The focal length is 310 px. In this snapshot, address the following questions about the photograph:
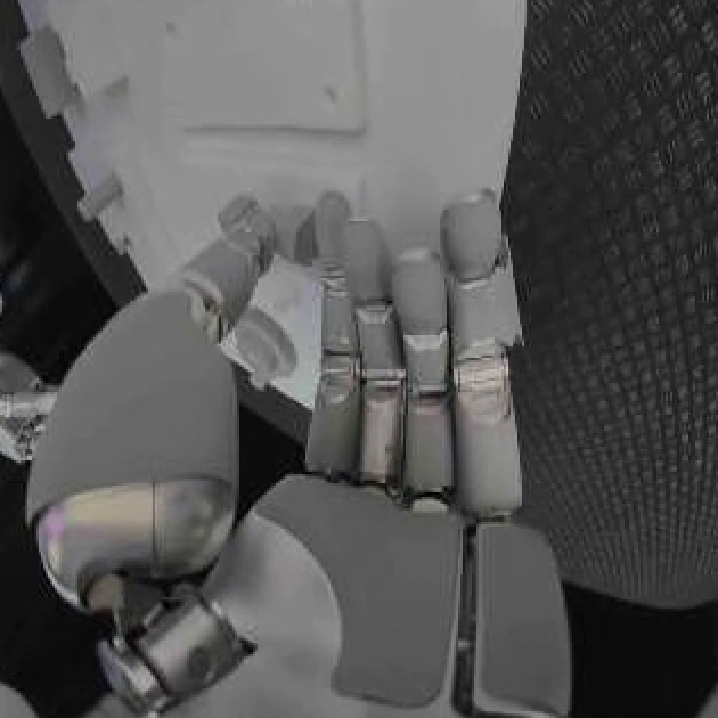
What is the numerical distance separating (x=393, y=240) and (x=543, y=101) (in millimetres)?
72

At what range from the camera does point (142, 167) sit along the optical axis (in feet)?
0.526

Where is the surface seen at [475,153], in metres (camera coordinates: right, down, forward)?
(0.041, -0.052, 0.090)

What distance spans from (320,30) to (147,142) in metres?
0.147

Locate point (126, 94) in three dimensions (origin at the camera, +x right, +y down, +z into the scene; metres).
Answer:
(-0.140, -0.129, 0.122)

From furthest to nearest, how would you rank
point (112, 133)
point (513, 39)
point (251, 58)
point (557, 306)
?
point (112, 133)
point (557, 306)
point (251, 58)
point (513, 39)

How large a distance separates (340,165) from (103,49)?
162 mm

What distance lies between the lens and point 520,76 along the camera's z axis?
70mm

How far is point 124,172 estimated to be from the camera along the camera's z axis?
0.161 metres

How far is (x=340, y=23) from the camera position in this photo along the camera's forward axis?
0.069m

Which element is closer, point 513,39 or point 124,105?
point 513,39

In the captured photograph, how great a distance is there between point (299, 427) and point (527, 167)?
332 millimetres

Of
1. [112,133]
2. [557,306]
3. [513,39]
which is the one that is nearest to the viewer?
[513,39]

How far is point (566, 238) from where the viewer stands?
97 mm

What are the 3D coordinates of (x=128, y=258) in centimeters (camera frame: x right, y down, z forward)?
(-29.2, -9.7, 30.9)

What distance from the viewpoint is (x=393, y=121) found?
3.64 inches

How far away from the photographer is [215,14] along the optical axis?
7.5cm

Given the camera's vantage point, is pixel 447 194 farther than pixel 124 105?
No

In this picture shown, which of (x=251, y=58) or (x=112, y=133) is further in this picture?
(x=112, y=133)

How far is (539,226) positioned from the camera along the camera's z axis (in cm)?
9.9

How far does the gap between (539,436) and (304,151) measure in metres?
0.180

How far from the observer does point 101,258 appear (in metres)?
0.381

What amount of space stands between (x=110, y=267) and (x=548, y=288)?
55.9 centimetres
